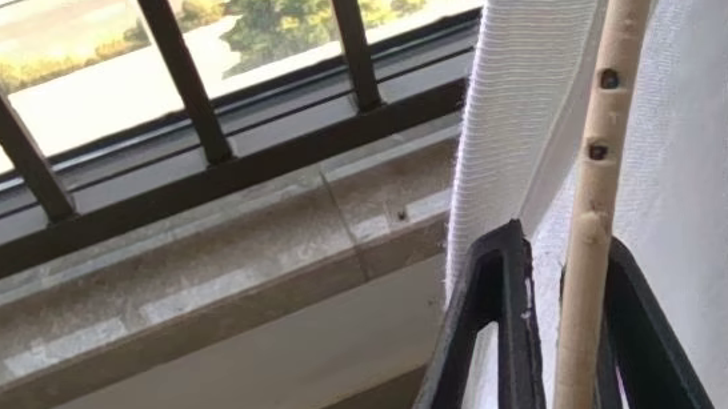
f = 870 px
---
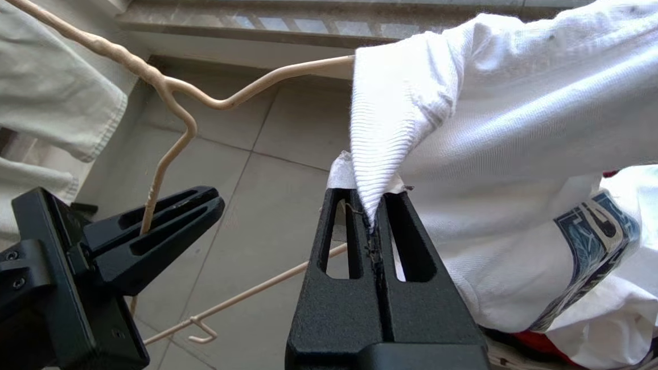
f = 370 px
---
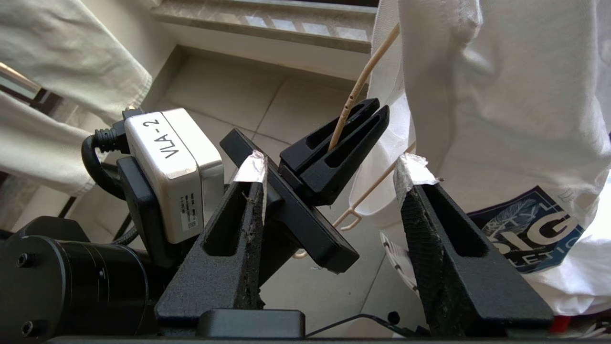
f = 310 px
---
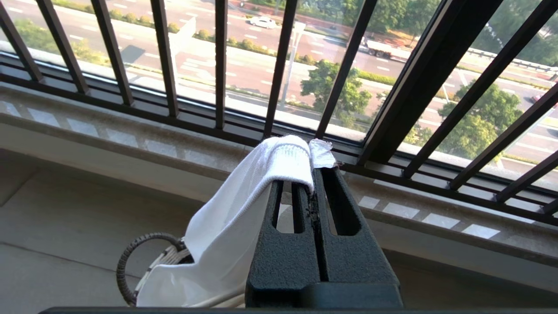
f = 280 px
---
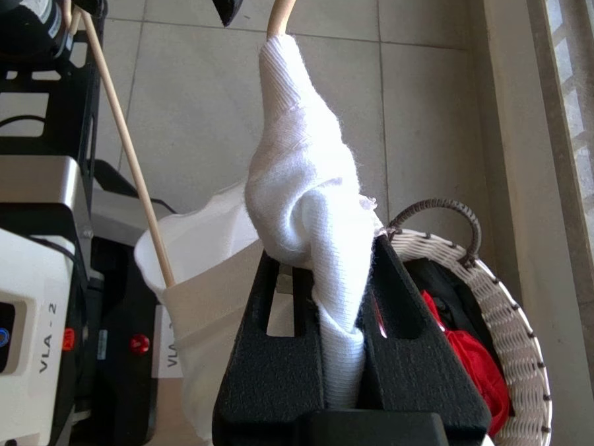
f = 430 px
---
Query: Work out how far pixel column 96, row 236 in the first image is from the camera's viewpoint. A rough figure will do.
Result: Around 28 in
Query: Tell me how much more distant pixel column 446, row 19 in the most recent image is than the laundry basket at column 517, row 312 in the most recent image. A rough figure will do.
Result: Around 22 in
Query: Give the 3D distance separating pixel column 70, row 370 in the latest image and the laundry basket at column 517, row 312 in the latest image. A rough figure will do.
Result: Around 22 in
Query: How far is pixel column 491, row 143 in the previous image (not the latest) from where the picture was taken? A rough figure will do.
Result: Around 25 in
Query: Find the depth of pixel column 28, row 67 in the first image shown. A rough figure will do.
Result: Around 27 in
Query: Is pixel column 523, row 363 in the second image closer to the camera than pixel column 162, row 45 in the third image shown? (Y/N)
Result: Y
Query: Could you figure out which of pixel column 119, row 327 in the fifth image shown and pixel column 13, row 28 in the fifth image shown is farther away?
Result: Pixel column 119, row 327 in the fifth image shown
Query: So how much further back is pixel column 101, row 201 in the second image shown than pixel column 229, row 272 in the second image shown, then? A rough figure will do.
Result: Around 12 in
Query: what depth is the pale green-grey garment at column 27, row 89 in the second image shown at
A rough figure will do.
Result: Around 32 in
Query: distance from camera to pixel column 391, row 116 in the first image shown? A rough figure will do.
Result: Around 29 in
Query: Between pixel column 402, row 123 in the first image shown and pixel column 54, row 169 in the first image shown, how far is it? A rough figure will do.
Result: Around 11 in
